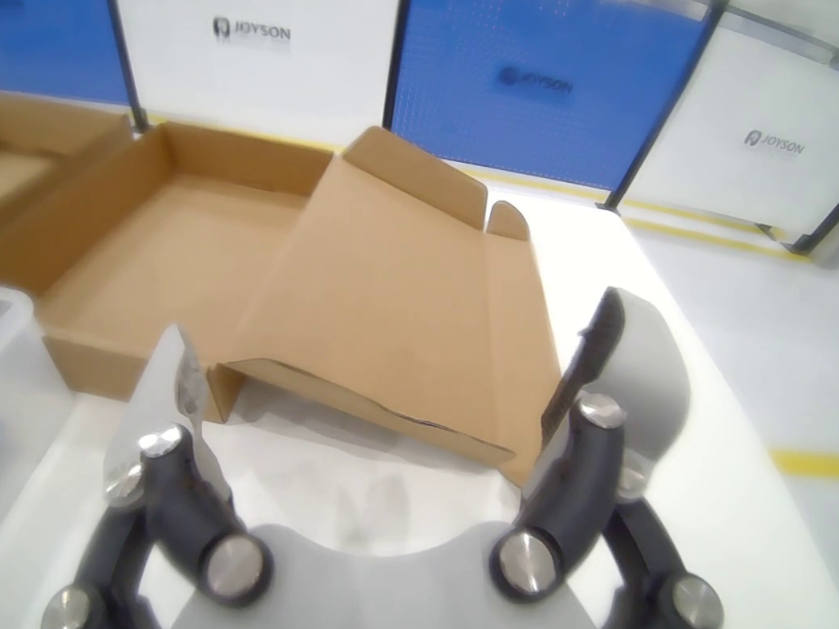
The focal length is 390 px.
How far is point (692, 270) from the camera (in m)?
2.238
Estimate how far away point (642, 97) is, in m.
2.120
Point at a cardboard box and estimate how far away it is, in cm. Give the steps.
Position in the image: (359, 280)
Edge pixels: (21, 216), (549, 326)
Size in the image = √((549 - 21)² + (326 - 216)²) = 539 px
Actual size ≈ 48.8 cm
Depth = focal length × actual size / size in the image = 390 × 48.8 / 539 = 35.3 cm
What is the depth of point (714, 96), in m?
2.105
